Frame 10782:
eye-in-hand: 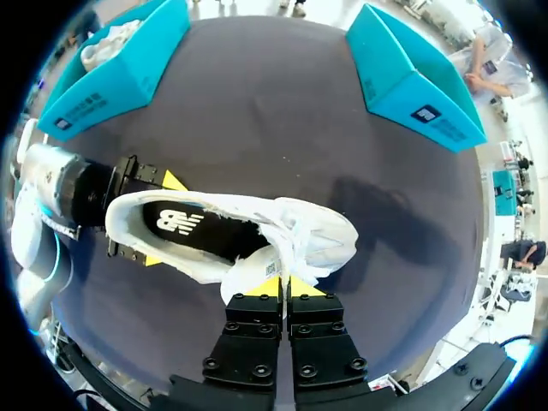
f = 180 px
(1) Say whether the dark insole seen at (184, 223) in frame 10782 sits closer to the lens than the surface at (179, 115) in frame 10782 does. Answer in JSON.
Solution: {"result": true}
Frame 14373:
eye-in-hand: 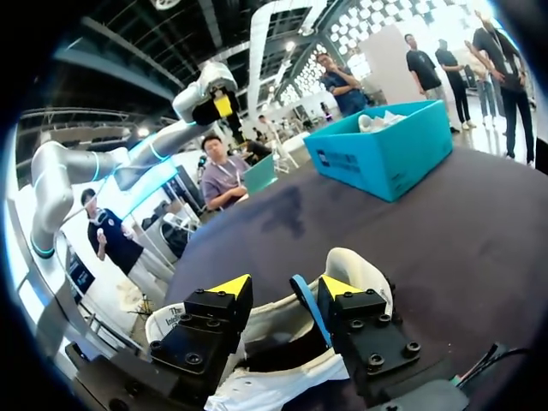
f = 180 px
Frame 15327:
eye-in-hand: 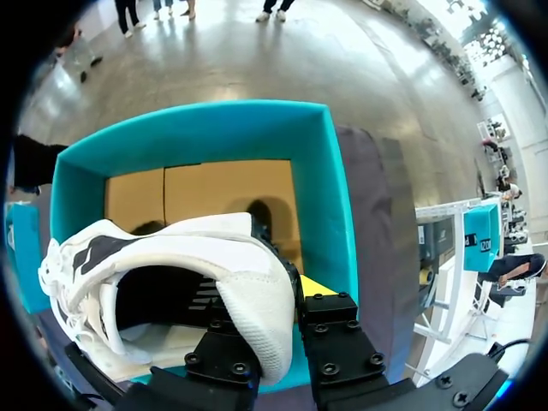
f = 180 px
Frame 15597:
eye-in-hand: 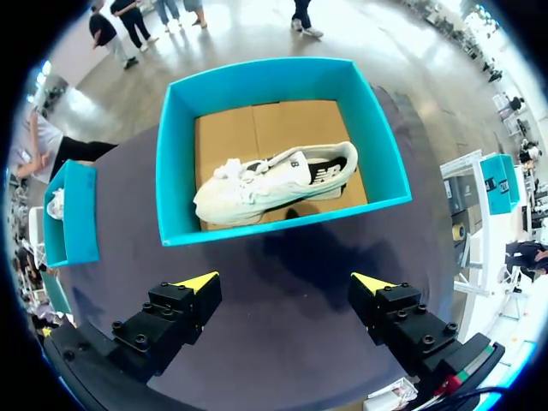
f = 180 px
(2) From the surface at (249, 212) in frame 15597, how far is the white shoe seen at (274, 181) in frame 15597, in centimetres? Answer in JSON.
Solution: {"result_cm": 6.5}
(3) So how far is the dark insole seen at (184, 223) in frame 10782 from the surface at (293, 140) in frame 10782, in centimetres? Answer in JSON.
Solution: {"result_cm": 18.8}
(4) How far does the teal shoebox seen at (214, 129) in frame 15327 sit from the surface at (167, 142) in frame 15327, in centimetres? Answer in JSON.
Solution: {"result_cm": 6.4}
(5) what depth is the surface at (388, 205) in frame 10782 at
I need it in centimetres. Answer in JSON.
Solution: {"result_cm": 28.2}
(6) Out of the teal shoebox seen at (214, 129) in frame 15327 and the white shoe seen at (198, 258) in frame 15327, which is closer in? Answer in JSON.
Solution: {"result": "white shoe"}
